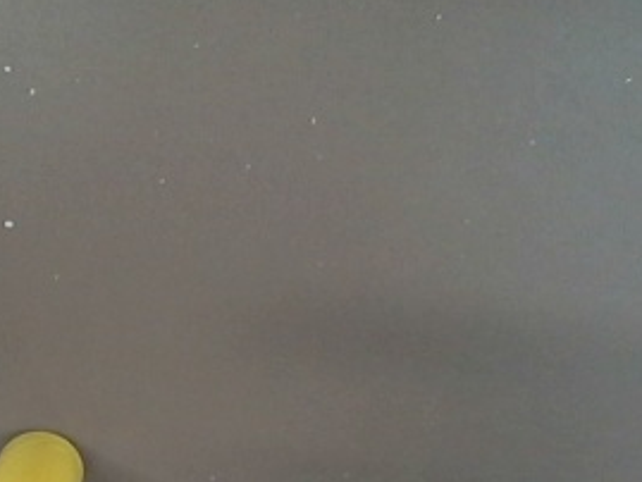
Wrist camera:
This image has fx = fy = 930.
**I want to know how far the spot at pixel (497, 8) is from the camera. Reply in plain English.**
The camera is separated from the spot at pixel (497, 8) by 481 millimeters.

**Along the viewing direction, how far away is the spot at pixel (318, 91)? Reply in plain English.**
The camera sees the spot at pixel (318, 91) at a depth of 473 millimeters.

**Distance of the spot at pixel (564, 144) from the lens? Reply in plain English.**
Seen from the camera, the spot at pixel (564, 144) lies at a depth of 497 millimeters.

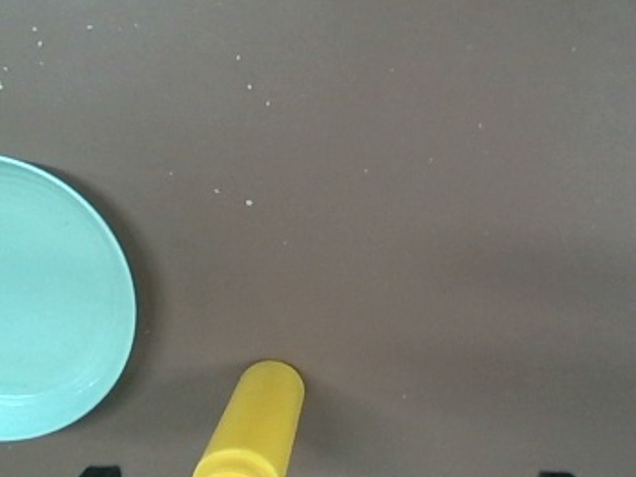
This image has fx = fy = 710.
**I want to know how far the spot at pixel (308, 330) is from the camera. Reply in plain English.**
The camera is separated from the spot at pixel (308, 330) by 497 millimeters.

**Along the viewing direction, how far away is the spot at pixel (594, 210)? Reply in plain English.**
The camera sees the spot at pixel (594, 210) at a depth of 463 millimeters.

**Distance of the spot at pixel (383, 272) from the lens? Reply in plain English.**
Seen from the camera, the spot at pixel (383, 272) lies at a depth of 483 millimeters.

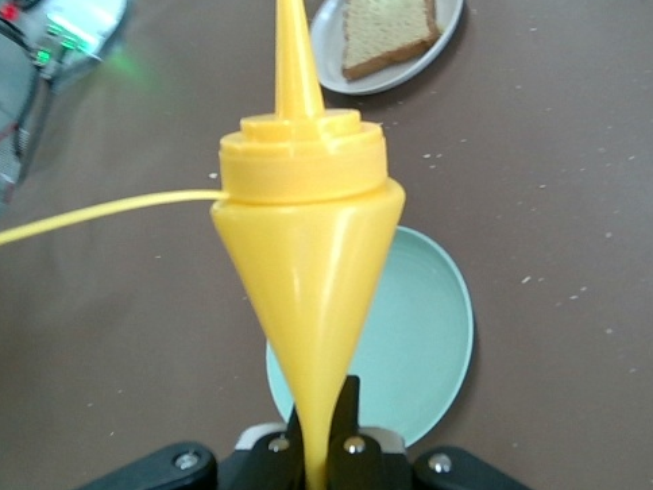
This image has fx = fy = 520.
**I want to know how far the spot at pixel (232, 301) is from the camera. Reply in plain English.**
The camera is separated from the spot at pixel (232, 301) by 577 millimeters.

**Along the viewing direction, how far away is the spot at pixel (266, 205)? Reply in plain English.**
The camera sees the spot at pixel (266, 205) at a depth of 116 millimeters.

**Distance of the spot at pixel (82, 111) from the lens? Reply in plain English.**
Seen from the camera, the spot at pixel (82, 111) lies at a depth of 943 millimeters.

